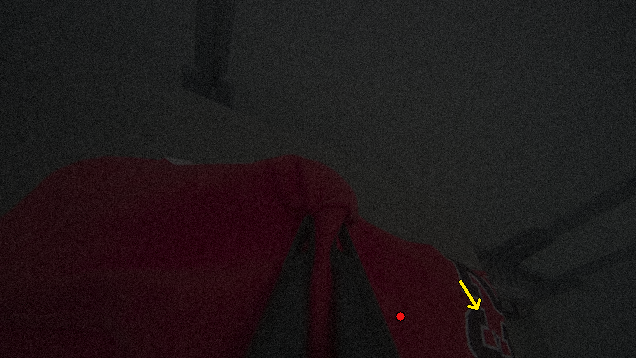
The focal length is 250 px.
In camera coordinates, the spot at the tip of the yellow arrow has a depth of 19.3 centimeters.
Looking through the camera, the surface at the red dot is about 16.5 centimeters away.
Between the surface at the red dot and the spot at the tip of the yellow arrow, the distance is 7.8 centimeters.
